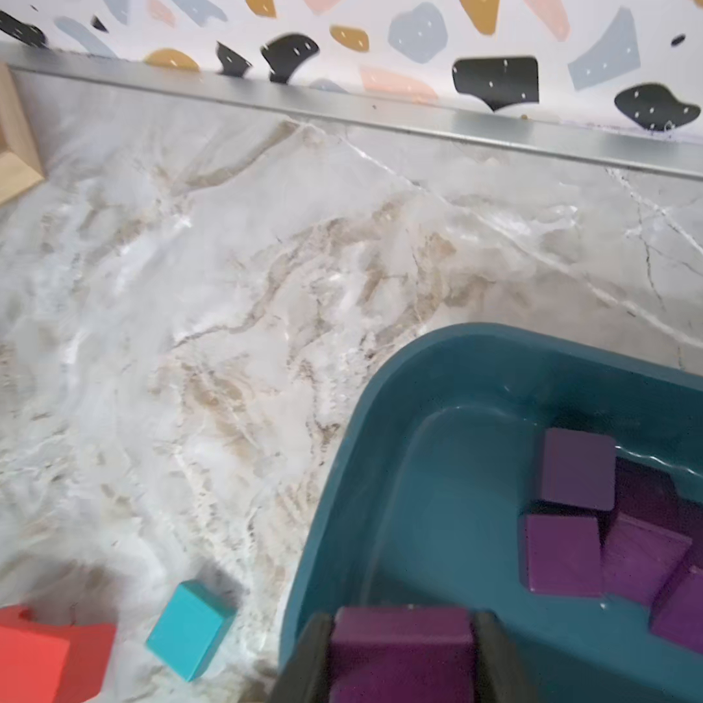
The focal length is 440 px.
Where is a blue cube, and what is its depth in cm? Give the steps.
Location: (193, 623)
Edge pixels: (162, 613), (218, 646)
Size in the image = sqrt((218 - 162)^2 + (646 - 613)^2) = 65 px
True size ≈ 3.1 cm
Distance from the camera = focal length * true size / size in the image = 440 * 3.1 / 65 = 21.0 cm
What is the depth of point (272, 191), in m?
0.286
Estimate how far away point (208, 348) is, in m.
0.260
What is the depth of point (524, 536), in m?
0.189
